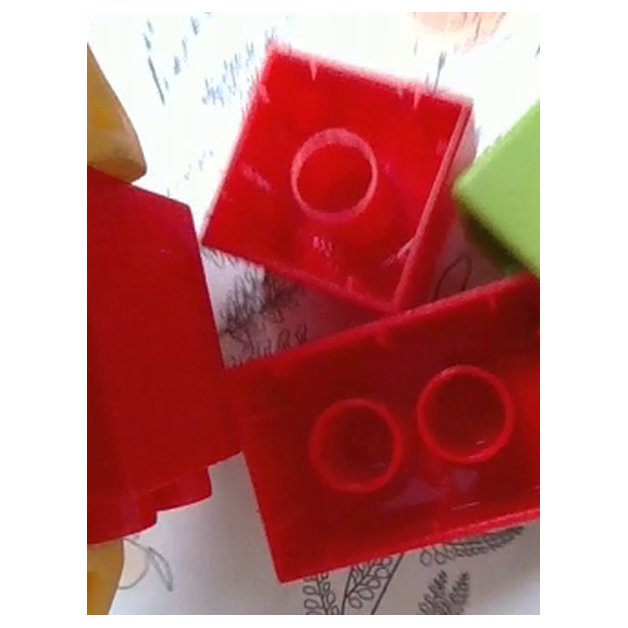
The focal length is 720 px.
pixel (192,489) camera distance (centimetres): 9.4
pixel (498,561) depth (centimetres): 11.3
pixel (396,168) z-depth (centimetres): 10.3
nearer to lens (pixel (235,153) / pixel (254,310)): pixel (235,153)
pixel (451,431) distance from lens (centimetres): 9.9
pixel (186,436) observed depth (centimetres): 8.6
